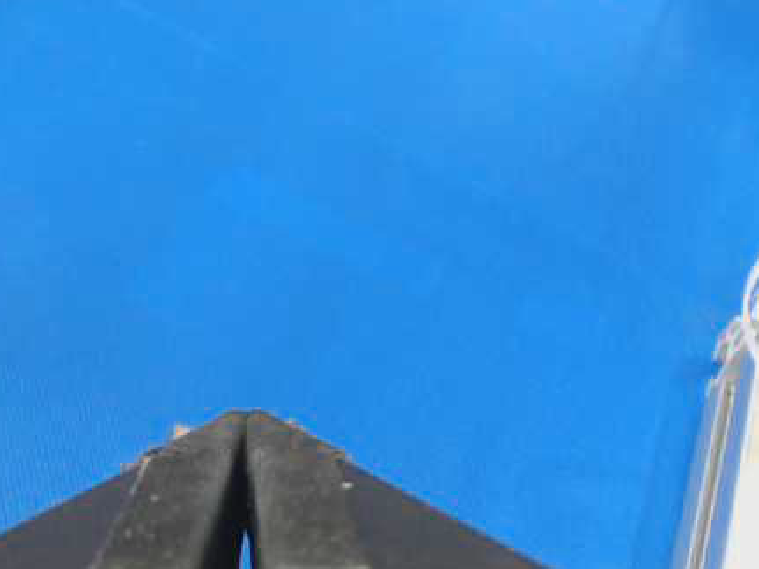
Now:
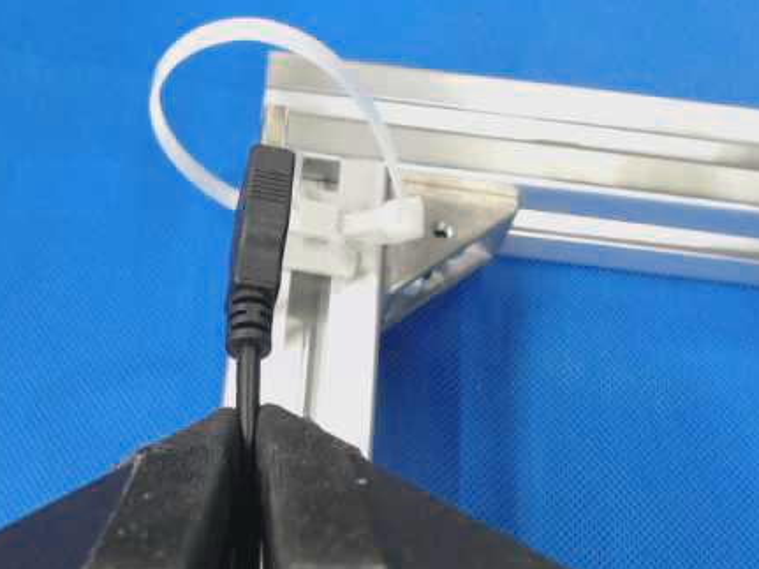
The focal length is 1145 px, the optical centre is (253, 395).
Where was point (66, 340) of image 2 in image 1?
[562, 432]
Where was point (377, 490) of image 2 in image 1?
on the gripper
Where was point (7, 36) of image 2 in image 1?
[533, 201]
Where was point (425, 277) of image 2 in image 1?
out of view
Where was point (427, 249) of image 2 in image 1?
out of view
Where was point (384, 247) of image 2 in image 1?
out of view
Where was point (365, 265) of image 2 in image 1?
out of view
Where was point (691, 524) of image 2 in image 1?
out of view
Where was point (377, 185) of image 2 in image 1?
out of view
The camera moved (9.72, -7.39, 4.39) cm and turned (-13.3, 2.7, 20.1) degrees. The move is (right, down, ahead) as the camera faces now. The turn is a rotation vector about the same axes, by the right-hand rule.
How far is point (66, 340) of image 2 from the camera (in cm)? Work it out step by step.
Same point in image 1: (562, 432)
Lens distortion: small
Without the rotation = (562, 432) rotated by (13.3, -2.7, -20.1) degrees = (461, 67)
Disparity in x = 461 - 66 = 395 px
Pixels from centre = 461 - 253 = 208 px
Depth = (focal length · move right - pixels from centre · move ahead) / disparity = (1145 · 9.72 - 208 · 4.39) / 395 = (11129.4 - 913.12) / 395 = 10216.28 / 395 = 25.9 cm
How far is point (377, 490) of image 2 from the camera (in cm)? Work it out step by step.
Same point in image 1: it moves with the camera, so can't triangulate
Estimated depth ≈ 11.1 cm
